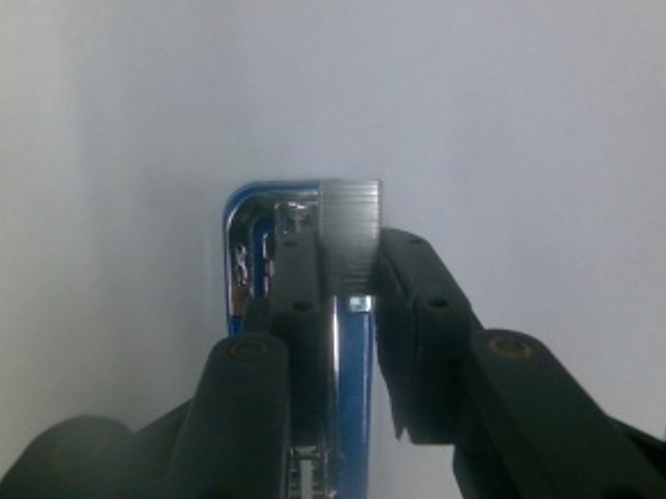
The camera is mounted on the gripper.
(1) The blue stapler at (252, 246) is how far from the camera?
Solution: 180 mm
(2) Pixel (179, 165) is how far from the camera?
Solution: 193 mm
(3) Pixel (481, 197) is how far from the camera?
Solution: 204 mm
